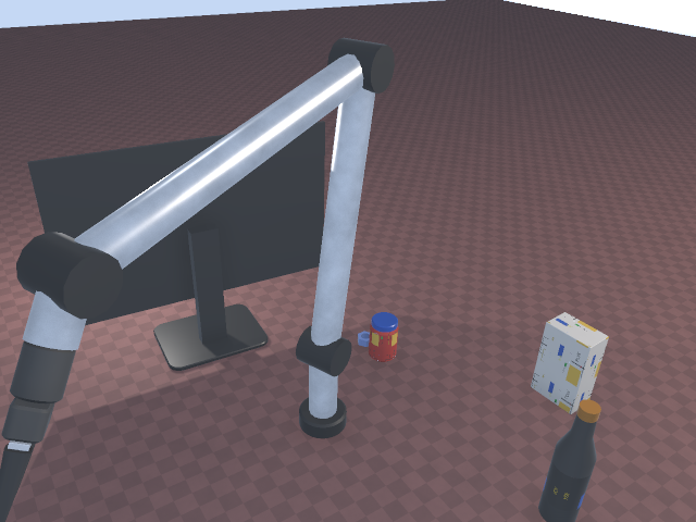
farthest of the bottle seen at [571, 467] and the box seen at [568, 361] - The box
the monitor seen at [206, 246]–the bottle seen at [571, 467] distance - 76 centimetres
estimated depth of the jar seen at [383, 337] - 128 centimetres
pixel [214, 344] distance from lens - 134 centimetres
